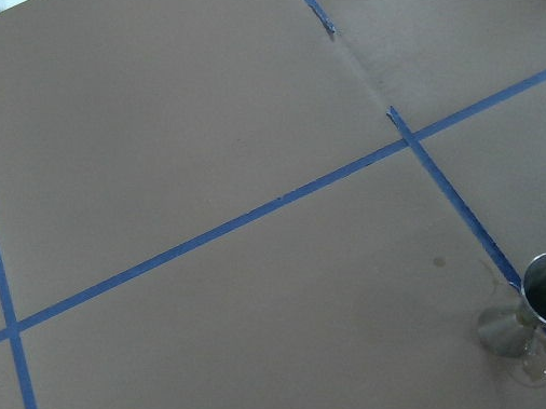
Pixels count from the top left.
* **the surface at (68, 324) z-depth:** 43.7 cm
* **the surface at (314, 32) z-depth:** 54.4 cm
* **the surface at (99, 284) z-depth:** 45.0 cm
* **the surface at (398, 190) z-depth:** 45.3 cm
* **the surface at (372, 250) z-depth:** 43.2 cm
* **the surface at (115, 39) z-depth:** 57.5 cm
